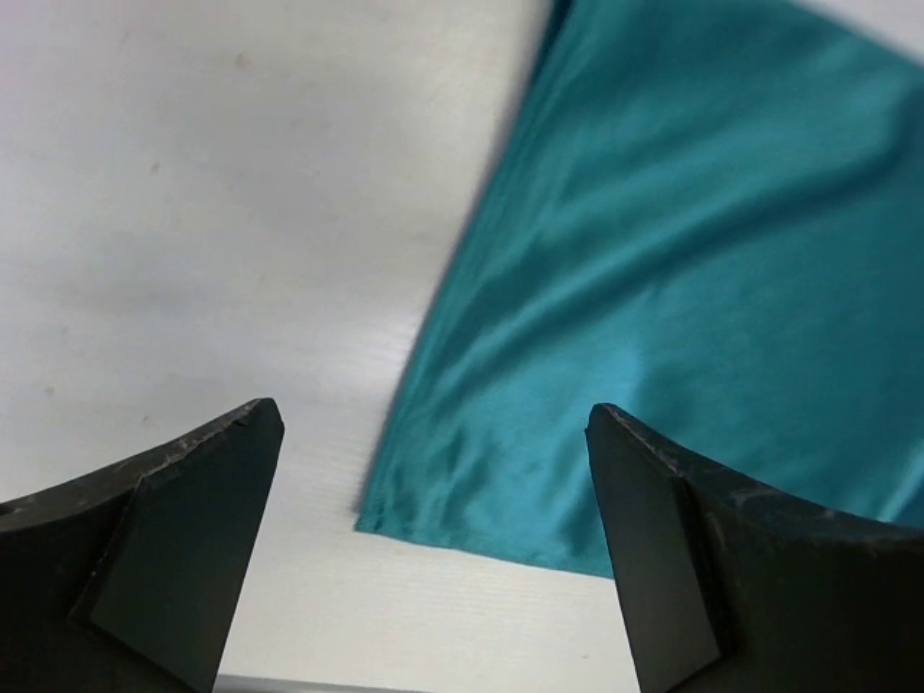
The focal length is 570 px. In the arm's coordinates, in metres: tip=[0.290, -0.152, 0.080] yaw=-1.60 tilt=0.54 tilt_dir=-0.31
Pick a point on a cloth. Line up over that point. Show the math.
Cloth: at (690, 251)
Where the gripper would land: (409, 334)
Error right in the picture ≈ 0.105 m
Error up in the picture ≈ 0.028 m
Picture right, in the arm's axes = (cos(yaw), sin(yaw)) = (cos(-1.60), sin(-1.60)) = (-0.029, -1.000)
Picture up, in the arm's axes = (-sin(yaw), cos(yaw)) = (1.000, -0.029)
Move = error right × picture right + error up × picture up = 0.105 × (-0.029, -1.000) + 0.028 × (1.000, -0.029) = (0.025, -0.106) m
Target = tip + move = (0.290, -0.152) + (0.025, -0.106) = (0.315, -0.258) m
Distance to move = √(0.025² + (-0.106)²) = 0.109 m
Lined up to begin with (within 0.02 m)? 0.109 ≥ 0.02, so no
